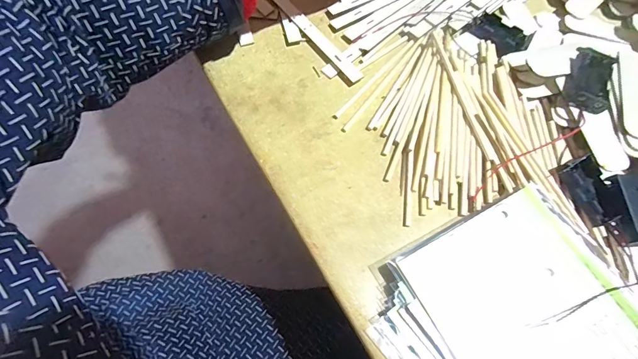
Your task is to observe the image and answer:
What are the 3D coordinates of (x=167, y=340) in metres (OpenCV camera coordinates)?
(-0.165, 0.175, 0.383)

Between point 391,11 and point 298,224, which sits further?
point 391,11

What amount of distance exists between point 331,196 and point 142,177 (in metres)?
0.963

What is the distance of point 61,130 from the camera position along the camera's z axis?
10.09 inches

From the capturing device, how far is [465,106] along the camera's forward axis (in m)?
0.349

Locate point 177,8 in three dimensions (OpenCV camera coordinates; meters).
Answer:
(-0.121, -0.146, 0.301)

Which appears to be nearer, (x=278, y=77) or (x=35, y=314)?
(x=35, y=314)

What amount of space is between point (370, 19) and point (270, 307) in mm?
372

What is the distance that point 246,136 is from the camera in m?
0.352

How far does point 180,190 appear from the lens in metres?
1.096

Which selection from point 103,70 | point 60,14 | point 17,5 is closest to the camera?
point 17,5

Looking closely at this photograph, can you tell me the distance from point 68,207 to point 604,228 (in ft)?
4.059

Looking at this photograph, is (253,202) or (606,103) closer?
(606,103)

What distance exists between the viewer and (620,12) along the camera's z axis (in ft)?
1.320

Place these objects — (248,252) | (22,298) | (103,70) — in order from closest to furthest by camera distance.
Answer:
(22,298) → (103,70) → (248,252)

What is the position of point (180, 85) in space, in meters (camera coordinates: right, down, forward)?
(-0.475, -0.322, 1.209)

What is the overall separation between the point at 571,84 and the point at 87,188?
3.965 feet

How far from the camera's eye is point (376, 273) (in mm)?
299

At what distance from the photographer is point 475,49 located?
0.378m

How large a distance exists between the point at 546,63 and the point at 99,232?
1.125m

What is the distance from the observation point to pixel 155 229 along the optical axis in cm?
104.8

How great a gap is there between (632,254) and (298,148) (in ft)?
0.995

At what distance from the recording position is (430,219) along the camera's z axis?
1.038 feet
